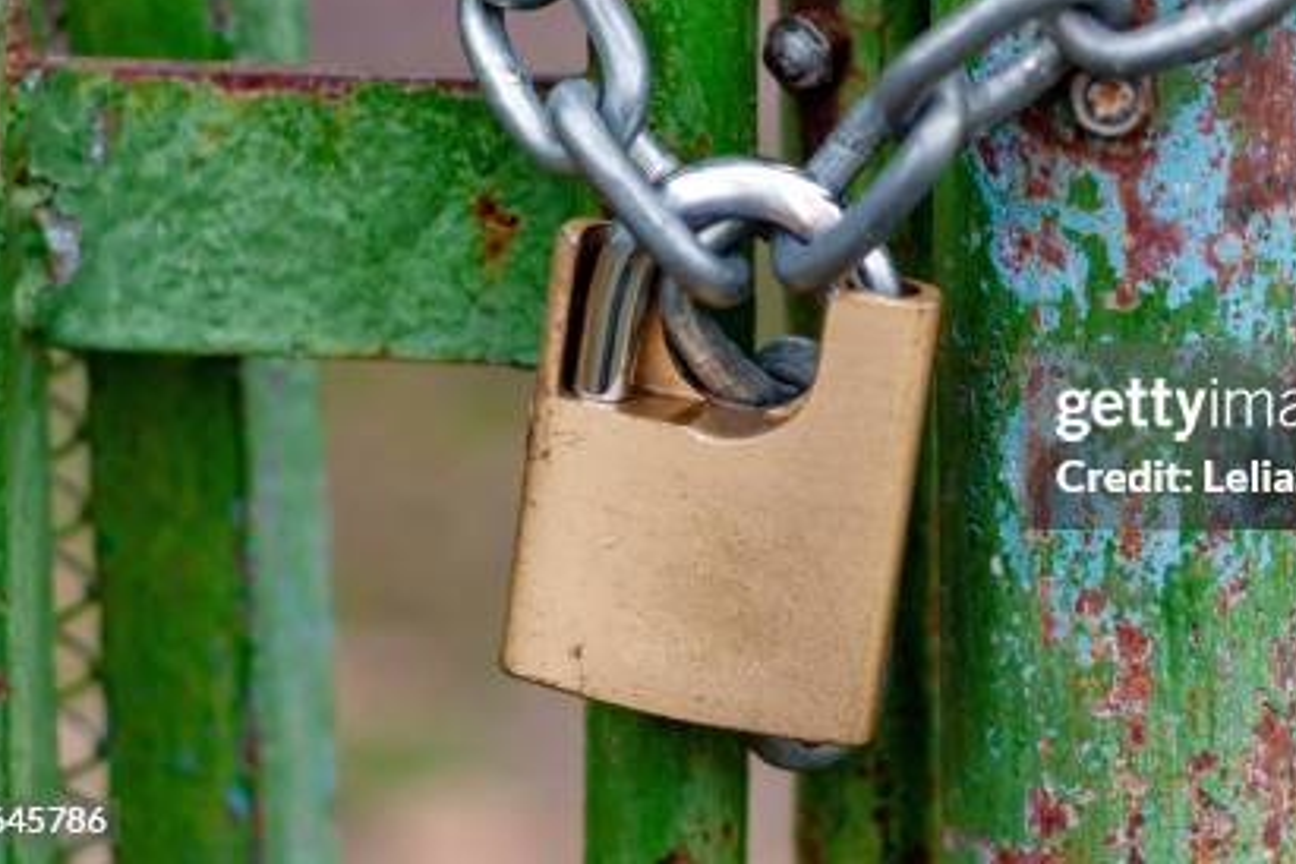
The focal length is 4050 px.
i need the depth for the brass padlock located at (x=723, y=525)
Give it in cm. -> Depth: 58.6 centimetres.
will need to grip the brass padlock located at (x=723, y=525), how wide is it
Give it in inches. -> About 2.5 inches across.
